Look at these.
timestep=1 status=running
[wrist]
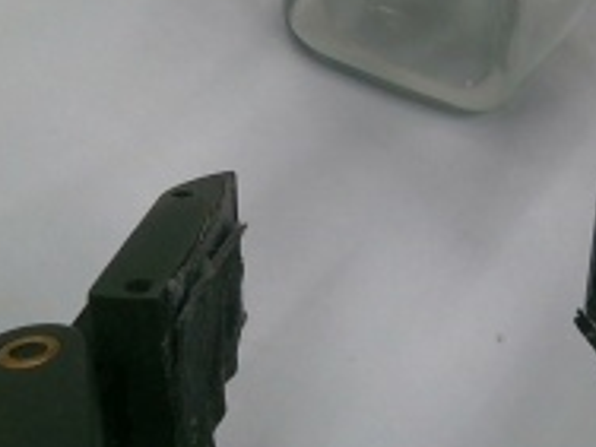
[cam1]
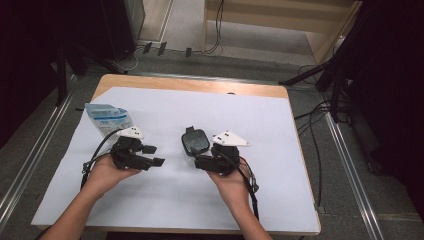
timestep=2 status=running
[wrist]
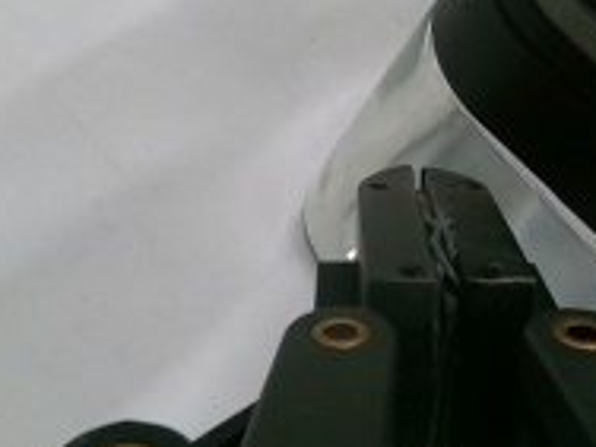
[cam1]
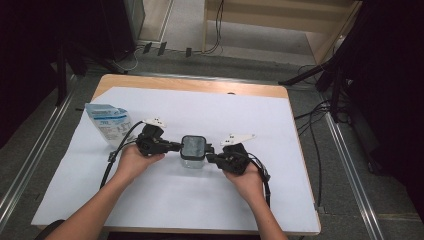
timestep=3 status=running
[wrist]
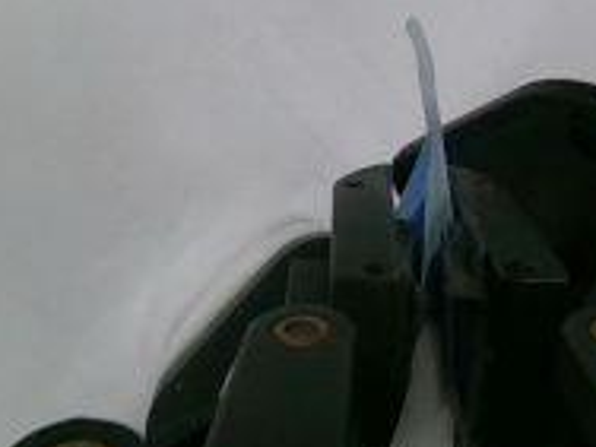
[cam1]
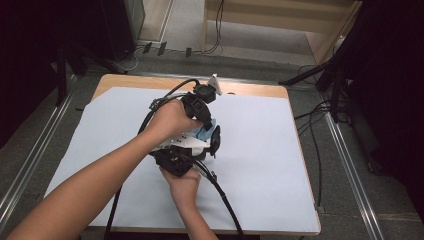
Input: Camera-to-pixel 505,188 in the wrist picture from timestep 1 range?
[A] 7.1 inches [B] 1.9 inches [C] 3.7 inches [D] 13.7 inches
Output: A
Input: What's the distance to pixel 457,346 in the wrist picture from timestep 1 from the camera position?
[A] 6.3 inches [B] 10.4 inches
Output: A
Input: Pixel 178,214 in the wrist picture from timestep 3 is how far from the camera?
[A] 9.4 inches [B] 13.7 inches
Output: A
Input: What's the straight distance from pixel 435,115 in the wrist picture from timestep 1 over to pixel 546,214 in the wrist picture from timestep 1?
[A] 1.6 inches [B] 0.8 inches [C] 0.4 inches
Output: A
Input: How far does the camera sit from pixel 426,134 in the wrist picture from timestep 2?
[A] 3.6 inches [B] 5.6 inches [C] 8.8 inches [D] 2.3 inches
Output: A
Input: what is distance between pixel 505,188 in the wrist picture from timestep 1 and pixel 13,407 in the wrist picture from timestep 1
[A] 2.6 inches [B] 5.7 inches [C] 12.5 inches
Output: B
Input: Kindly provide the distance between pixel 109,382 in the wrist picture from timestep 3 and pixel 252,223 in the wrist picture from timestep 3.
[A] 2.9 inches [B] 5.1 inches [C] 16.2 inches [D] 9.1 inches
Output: A
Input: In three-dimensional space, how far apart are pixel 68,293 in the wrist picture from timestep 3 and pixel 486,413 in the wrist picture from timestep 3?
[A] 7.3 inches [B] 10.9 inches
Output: A
